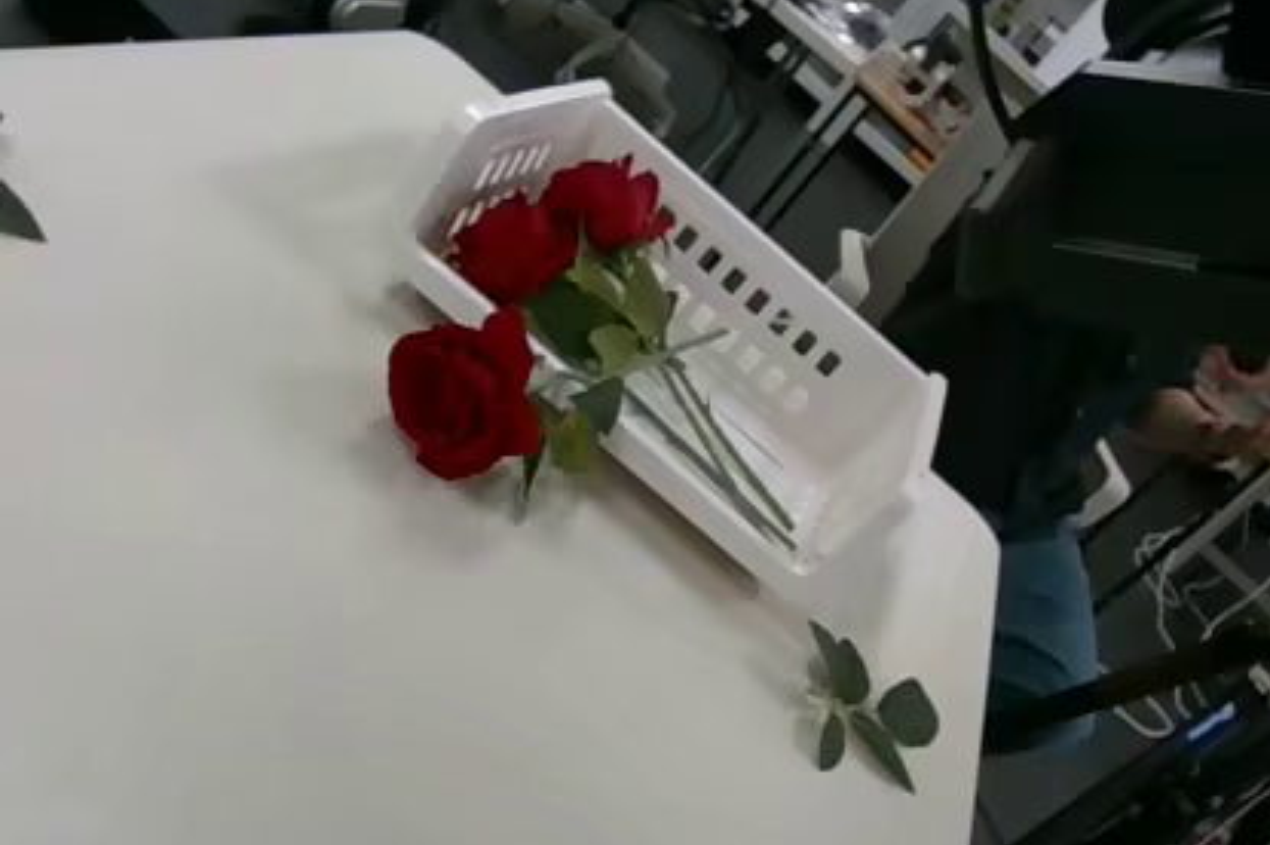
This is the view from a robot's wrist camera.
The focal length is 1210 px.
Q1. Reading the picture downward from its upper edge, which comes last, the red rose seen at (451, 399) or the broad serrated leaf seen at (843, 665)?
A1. the broad serrated leaf

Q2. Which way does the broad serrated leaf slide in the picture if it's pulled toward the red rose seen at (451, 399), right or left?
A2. left

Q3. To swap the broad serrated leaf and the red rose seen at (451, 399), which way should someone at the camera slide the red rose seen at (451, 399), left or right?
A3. right

